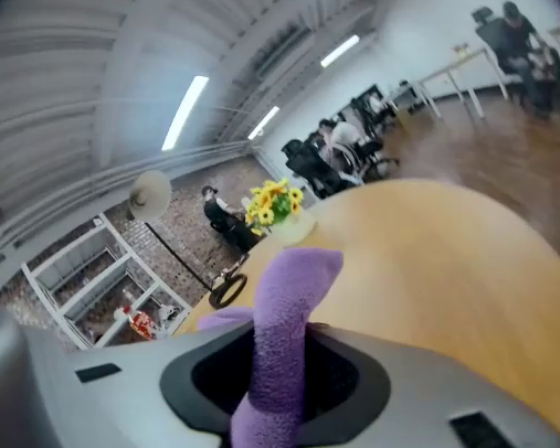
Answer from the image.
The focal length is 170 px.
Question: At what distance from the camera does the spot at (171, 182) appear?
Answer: 9.7 feet

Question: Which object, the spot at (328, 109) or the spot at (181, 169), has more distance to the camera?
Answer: The spot at (328, 109)

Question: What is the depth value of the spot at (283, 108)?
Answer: 13.8 feet

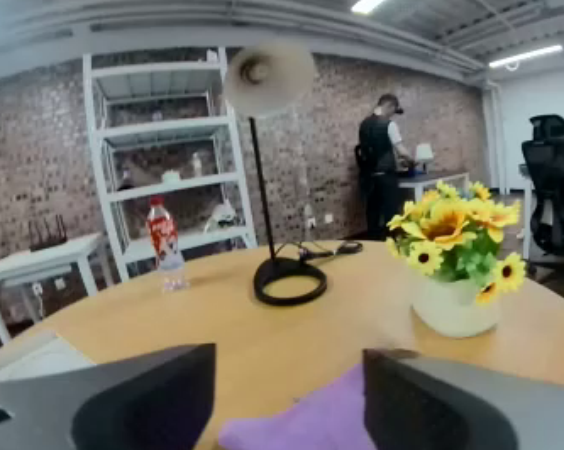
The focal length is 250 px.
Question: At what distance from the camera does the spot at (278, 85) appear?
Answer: 1.2 feet

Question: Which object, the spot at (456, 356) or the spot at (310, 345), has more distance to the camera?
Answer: The spot at (310, 345)

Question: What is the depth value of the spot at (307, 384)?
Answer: 0.8 feet

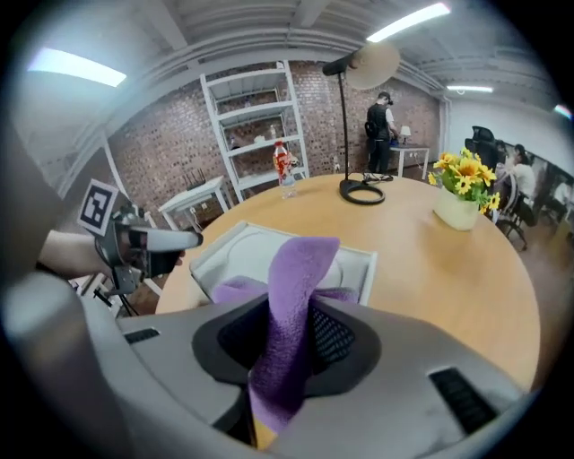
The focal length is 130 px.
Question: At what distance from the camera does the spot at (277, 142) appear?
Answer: 1.5 feet

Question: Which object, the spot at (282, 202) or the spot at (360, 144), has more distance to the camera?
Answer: The spot at (360, 144)

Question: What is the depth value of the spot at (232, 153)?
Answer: 4.6 feet

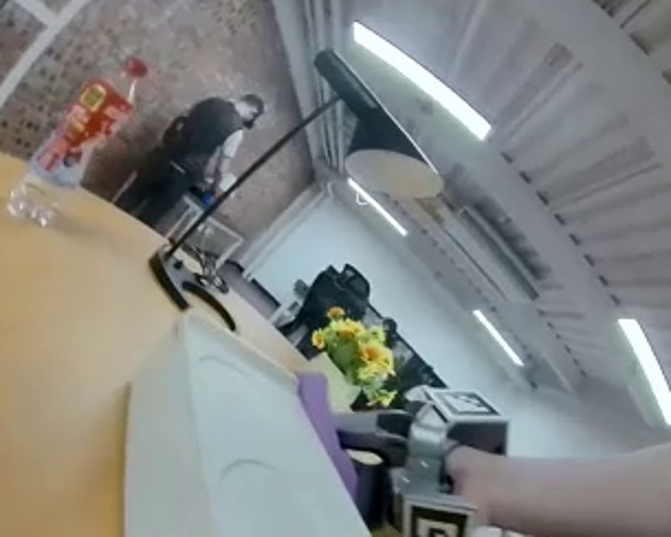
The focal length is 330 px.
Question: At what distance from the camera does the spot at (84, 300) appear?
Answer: 1.0 feet

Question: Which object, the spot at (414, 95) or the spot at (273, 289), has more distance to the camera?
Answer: The spot at (273, 289)

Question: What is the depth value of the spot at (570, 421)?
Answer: 12.3 feet

